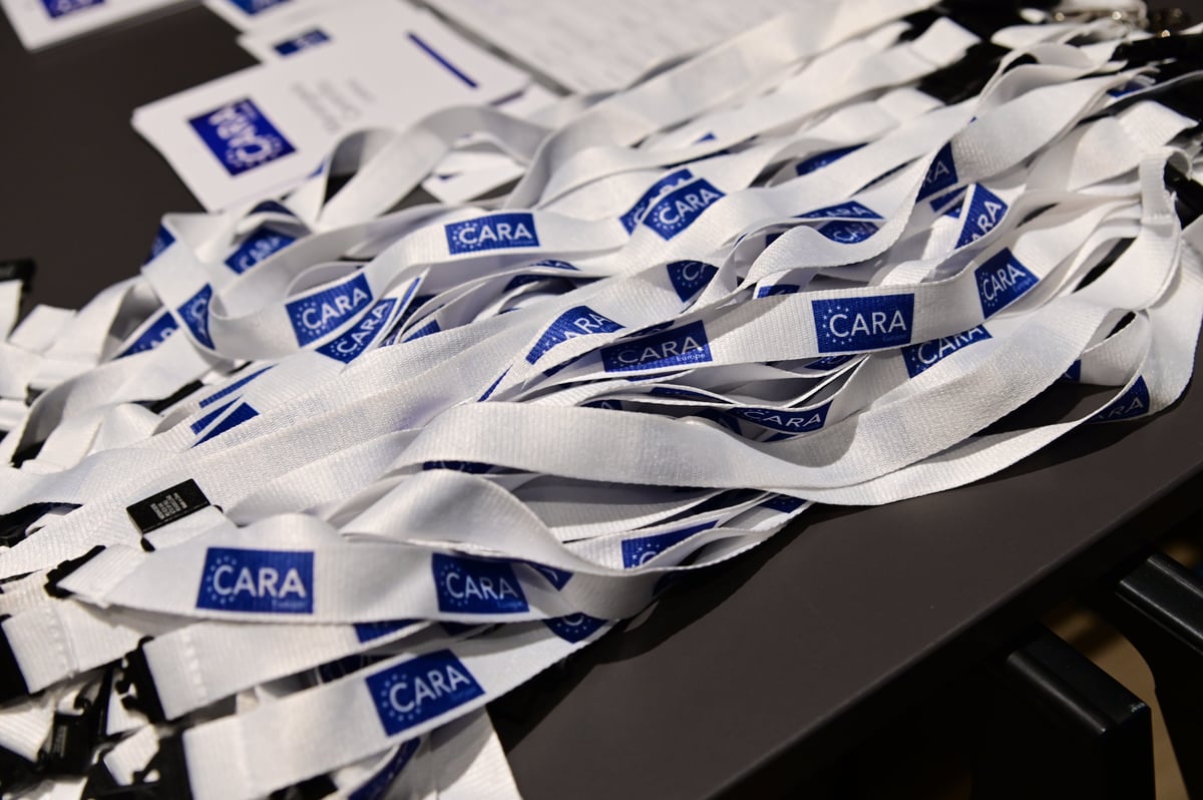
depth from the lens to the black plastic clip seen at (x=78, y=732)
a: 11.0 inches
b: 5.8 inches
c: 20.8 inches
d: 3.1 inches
a

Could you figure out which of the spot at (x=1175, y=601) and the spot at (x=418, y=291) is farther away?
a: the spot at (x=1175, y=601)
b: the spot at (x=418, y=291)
b

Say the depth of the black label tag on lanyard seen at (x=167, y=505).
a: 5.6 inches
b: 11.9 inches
b

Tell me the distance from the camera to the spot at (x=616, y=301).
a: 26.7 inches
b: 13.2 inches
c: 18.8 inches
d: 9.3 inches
b

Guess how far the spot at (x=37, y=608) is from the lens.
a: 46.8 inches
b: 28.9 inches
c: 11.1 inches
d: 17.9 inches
c

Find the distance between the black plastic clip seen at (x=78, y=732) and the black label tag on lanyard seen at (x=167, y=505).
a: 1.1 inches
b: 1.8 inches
b

